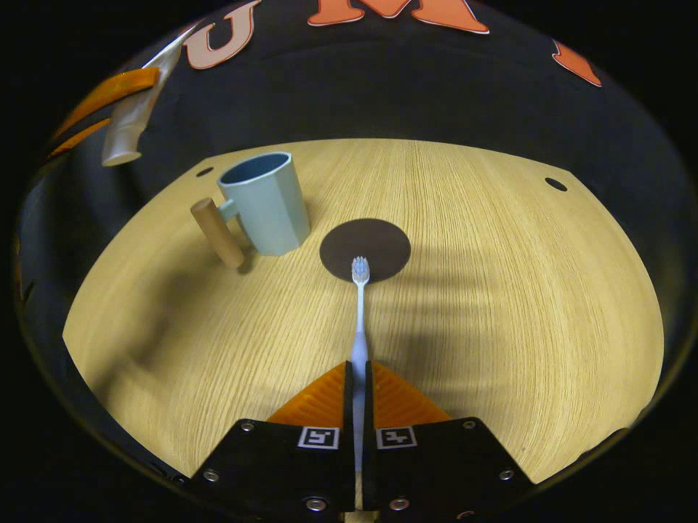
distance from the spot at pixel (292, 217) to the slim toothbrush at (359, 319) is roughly 12.3 centimeters
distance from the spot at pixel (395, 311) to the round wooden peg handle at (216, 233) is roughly 16.3 centimeters
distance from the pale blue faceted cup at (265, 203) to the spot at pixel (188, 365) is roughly 18.1 centimeters
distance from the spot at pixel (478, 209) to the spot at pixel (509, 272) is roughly 10.9 centimeters
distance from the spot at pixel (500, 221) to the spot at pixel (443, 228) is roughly 8.1 centimeters
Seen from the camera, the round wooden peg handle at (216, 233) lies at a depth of 17.1 centimeters.
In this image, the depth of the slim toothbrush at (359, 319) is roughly 16.5 centimeters.
